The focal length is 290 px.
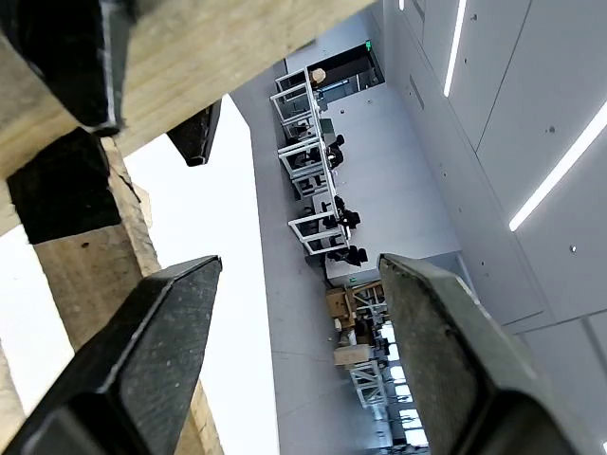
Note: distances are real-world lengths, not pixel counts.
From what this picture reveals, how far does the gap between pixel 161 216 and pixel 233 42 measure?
0.897 feet

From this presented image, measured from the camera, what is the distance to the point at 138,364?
5.6 cm

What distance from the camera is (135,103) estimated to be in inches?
3.03

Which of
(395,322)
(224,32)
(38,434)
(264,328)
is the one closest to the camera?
(38,434)

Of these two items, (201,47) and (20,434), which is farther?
(201,47)

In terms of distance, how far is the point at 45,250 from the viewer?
0.292ft

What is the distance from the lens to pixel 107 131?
0.189ft

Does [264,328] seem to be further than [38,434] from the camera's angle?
Yes

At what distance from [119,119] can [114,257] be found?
48 mm

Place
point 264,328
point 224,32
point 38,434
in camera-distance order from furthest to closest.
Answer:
point 264,328 > point 224,32 > point 38,434

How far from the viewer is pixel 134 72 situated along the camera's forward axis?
0.067m

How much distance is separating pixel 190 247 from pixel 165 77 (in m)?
0.288

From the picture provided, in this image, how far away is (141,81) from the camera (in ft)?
0.232

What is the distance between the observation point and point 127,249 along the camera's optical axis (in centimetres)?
8.9

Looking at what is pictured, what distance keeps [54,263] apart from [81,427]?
0.199 ft

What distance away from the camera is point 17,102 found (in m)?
0.063

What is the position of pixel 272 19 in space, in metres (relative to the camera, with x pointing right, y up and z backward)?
(-0.006, 0.053, -0.068)

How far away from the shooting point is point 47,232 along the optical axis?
3.45 inches

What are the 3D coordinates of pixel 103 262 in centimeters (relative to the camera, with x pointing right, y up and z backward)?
(-6.1, -0.5, -9.0)

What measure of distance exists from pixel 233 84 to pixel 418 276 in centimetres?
7.4

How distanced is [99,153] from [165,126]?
0.066 feet

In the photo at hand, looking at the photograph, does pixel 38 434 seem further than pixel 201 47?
No

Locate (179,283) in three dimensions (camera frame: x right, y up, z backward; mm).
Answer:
(-30, -9, -73)
